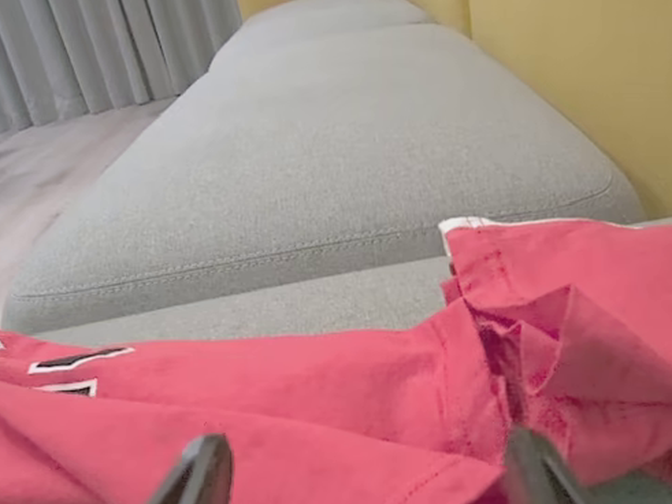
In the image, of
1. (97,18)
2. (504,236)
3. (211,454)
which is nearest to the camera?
(211,454)

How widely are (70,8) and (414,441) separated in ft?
12.249

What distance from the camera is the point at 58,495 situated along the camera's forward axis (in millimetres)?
194

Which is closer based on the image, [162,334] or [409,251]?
[162,334]

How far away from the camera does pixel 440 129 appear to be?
0.660m

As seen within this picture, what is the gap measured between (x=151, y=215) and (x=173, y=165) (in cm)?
12.1

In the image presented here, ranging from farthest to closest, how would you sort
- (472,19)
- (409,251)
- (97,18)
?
(97,18) → (472,19) → (409,251)

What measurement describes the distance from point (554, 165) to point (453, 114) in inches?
6.23

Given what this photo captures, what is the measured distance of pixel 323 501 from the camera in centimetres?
16.4

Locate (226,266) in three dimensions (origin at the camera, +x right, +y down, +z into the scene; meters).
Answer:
(-0.086, 0.012, 0.543)

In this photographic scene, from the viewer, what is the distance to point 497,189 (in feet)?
1.785

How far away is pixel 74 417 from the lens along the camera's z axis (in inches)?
8.07

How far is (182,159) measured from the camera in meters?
0.725

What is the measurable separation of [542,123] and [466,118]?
0.073m

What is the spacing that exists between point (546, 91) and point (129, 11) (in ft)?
9.922

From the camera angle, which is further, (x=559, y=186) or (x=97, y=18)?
(x=97, y=18)

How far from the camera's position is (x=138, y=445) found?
19.2 centimetres

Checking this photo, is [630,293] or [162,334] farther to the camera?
[162,334]

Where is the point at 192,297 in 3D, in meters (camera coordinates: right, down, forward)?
(-0.114, 0.037, 0.545)

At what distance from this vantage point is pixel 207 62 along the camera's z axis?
359.2 centimetres

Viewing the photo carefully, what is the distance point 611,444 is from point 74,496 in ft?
0.504

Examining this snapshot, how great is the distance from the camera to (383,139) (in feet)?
2.144

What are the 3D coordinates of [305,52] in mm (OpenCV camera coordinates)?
(-51, -335, 1265)
